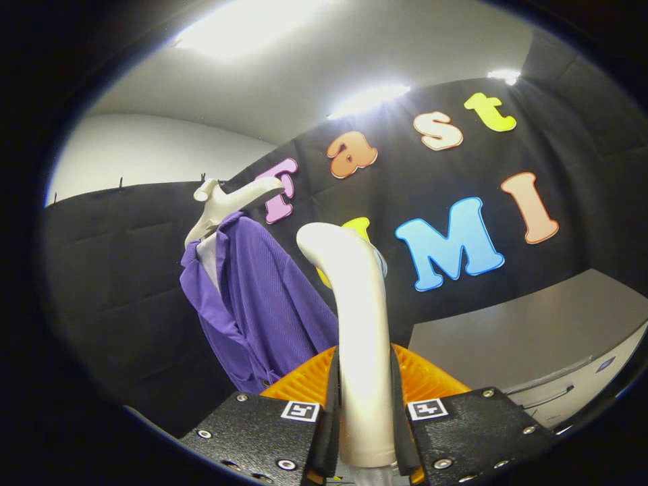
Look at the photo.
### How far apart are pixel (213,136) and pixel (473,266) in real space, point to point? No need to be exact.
Approximately 2759 mm

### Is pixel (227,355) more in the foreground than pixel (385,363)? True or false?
False

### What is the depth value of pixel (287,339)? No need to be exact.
Approximately 340 mm

